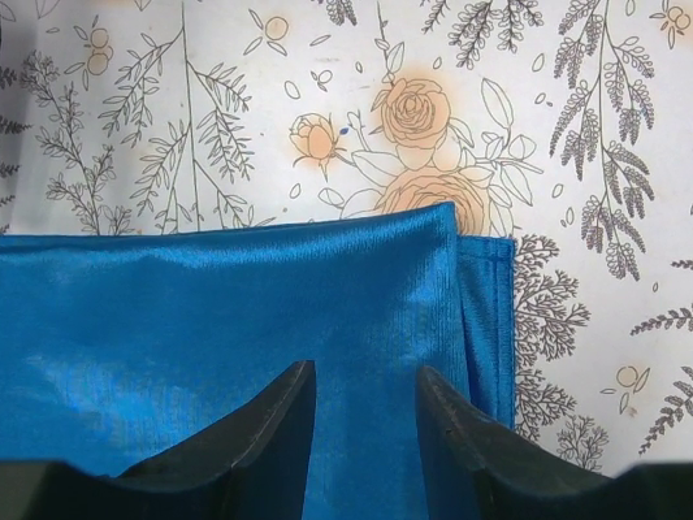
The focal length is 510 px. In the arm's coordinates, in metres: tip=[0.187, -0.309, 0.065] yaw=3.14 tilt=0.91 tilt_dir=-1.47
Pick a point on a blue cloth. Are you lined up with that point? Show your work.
Blue cloth: at (111, 347)
Where the gripper would land if it went straight down: (377, 366)
Offset right in the image: about -0.105 m
Offset up in the image: about 0.006 m
Image right, in the arm's axes = (cos(yaw), sin(yaw)) = (cos(3.14), sin(3.14)) = (-1.000, 0.002)
Image up, in the arm's axes = (-sin(yaw), cos(yaw)) = (-0.002, -1.000)
Move = offset right * image right + offset up * image up = -0.105 * (-1.000, 0.002) + 0.006 * (-0.002, -1.000) = (0.105, -0.006) m
New position = tip + move = (0.187, -0.309) + (0.105, -0.006) = (0.292, -0.315) m
Distance to move = sqrt(0.105^2 + (-0.006)^2) = 0.105 m
Lined up (within 0.02 m)? 0.105 >= 0.02, so no
